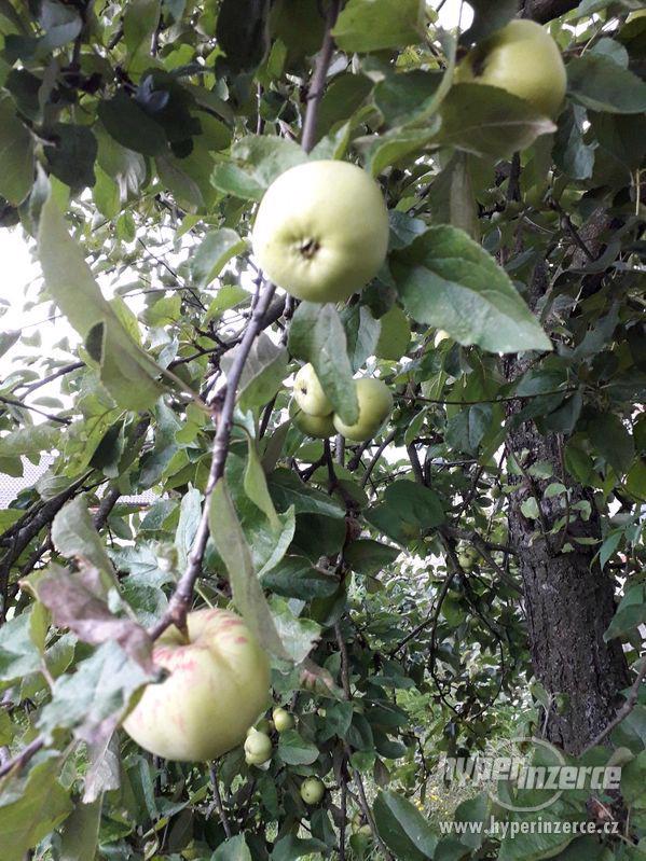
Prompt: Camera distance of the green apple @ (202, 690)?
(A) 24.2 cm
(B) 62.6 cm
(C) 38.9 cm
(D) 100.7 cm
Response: C

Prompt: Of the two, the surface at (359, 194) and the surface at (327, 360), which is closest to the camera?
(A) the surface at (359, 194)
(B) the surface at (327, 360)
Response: A

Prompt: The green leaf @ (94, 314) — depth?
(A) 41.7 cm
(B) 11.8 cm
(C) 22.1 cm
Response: A

